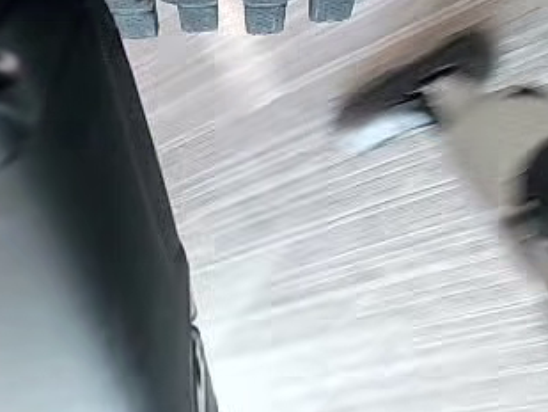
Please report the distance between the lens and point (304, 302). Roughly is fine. Looks like 85 centimeters.
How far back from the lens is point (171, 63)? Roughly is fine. Its depth is about 67 centimeters.
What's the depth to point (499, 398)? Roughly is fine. Depth: 87 centimeters.
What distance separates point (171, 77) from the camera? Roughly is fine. Its depth is about 68 centimeters.
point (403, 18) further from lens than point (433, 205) nope
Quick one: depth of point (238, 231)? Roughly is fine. Looks like 80 centimeters.
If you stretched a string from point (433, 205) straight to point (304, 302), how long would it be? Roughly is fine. Best guess: 26 centimeters.
